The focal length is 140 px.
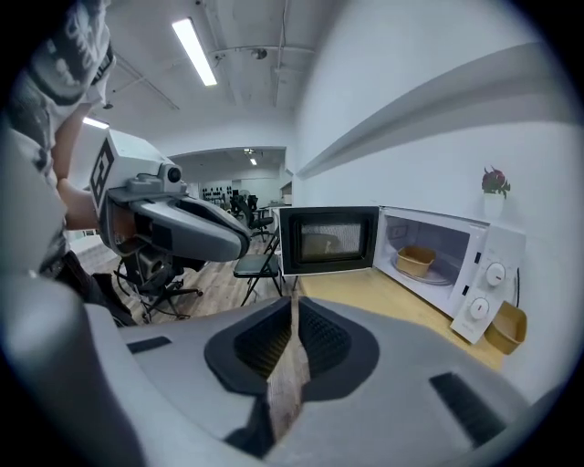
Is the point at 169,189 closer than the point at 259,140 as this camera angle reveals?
Yes

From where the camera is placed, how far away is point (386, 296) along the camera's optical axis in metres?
0.35

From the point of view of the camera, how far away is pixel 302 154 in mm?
2300

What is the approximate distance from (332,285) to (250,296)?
1259 millimetres

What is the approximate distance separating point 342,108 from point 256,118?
273.1 cm

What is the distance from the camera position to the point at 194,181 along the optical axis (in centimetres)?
409.1

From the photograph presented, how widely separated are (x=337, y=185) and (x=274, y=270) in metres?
1.11

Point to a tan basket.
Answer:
(506, 327)

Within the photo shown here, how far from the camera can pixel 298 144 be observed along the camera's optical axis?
8.208ft

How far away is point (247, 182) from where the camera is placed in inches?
177.88

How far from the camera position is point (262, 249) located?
9.026 ft

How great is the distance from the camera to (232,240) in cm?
10.3

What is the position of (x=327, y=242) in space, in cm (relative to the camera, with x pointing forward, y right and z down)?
(47.9, 12.2, 4.0)

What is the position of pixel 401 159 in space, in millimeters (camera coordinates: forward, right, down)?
(607, 611, -406)

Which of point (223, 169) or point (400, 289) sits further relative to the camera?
point (223, 169)

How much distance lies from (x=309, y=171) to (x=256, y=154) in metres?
2.83

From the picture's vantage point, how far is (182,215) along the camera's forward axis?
0.09 meters

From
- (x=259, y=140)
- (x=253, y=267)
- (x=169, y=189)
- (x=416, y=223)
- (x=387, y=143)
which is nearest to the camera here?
(x=169, y=189)
